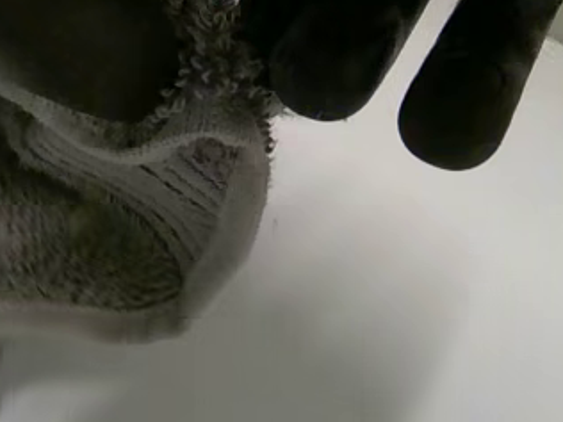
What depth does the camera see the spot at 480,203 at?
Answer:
Around 11.8 in.
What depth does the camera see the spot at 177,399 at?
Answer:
Around 6.5 in.
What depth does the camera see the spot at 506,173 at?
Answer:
Around 13.3 in.
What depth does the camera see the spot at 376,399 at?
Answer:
Around 7.5 in.
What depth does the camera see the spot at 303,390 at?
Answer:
Around 7.2 in.
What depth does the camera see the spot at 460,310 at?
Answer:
Around 9.3 in.
